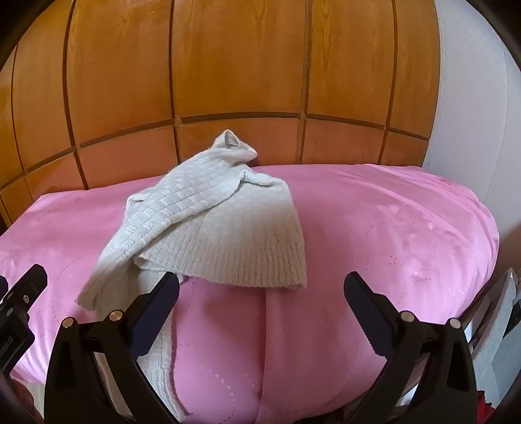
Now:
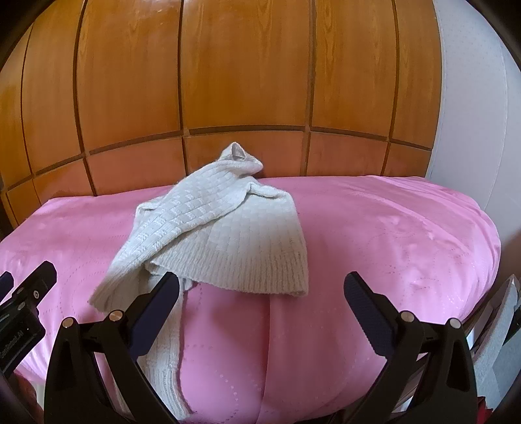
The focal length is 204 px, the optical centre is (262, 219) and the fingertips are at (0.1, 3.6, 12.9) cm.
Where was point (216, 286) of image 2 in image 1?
[209, 280]
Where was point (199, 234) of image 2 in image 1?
[191, 225]
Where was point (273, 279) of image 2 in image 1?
[269, 271]
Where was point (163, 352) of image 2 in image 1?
[155, 352]
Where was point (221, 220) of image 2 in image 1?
[214, 210]
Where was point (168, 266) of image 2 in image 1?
[157, 260]
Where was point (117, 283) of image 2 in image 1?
[105, 280]
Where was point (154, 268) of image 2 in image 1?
[143, 262]
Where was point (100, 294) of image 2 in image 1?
[87, 292]
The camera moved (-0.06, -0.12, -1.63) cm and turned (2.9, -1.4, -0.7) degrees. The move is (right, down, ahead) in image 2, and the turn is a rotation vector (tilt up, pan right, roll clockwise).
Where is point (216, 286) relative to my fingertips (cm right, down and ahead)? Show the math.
Same point in image 1: (209, 280)
Lens distortion: small
With the camera's turn undone = (209, 280) rotated by (-2.9, 1.4, 0.7) degrees = (213, 290)
Shift in y = 290 - 286 = 4 px, too small to triangulate
Depth ≈ 23.9 cm
Right of the camera ≈ -5.7 cm
Down from the camera ≈ 8.3 cm
From the fingertips = (right, down, depth) - fingertips = (-5.7, 8.3, 23.9) - (0.1, 3.6, 12.9) = (-5.8, 4.7, 11.0) cm
Between the fingers? no
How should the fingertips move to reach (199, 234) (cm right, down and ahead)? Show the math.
Same point in image 1: (191, 225)
Lens distortion: small
With the camera's turn undone = (191, 225) rotated by (-2.9, 1.4, 0.7) degrees = (196, 234)
Shift in x = 196 - 199 = -3 px, too small to triangulate
Depth ≈ 31.3 cm
Right of the camera ≈ -10.0 cm
Down from the camera ≈ 2.4 cm
From the fingertips = (right, down, depth) - fingertips = (-10.0, 2.4, 31.3) - (0.1, 3.6, 12.9) = (-10.1, -1.2, 18.4) cm
Between the fingers? no
